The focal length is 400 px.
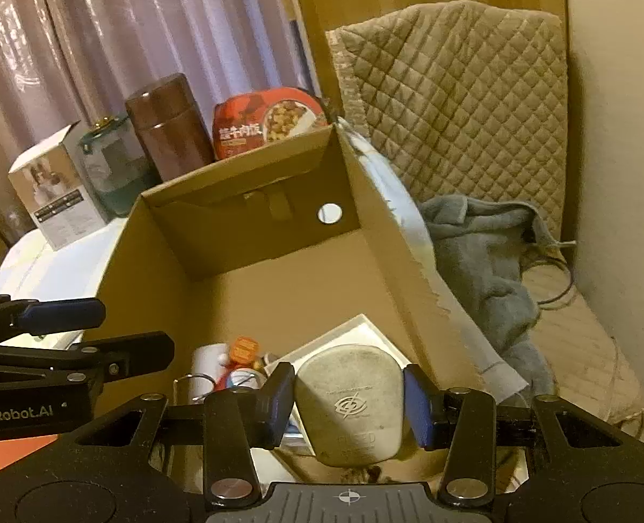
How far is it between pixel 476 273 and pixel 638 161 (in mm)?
368

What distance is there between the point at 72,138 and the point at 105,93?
93.7cm

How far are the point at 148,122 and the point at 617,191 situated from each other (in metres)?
0.831

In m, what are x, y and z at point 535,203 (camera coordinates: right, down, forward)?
(0.416, -0.117, 0.707)

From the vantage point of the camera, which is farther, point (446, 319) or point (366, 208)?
point (366, 208)

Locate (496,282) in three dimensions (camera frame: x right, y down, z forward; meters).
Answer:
(0.314, 0.036, 0.681)

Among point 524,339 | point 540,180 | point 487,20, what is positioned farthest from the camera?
point 540,180

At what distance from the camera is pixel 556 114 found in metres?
0.610

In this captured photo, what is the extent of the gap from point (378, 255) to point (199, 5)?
1292 mm

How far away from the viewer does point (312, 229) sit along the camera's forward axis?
442 mm

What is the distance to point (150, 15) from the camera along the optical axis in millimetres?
1176

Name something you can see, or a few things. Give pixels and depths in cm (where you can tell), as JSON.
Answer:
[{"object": "pale grey rounded cartridge", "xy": [350, 410], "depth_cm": 13.2}, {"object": "grey cloth", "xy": [484, 260], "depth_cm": 68.9}, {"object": "open cardboard box", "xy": [243, 233], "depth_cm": 42.8}, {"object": "white carton", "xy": [55, 195], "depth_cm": 59.5}, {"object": "quilted chair", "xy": [457, 93], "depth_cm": 60.6}, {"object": "white tray", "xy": [345, 335]}]

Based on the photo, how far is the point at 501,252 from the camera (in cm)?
71.3

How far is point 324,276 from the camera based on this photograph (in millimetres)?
413

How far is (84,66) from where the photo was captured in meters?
1.201

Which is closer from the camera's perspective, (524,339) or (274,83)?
(524,339)

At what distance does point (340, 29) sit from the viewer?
0.560 meters

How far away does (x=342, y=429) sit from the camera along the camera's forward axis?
0.132 m
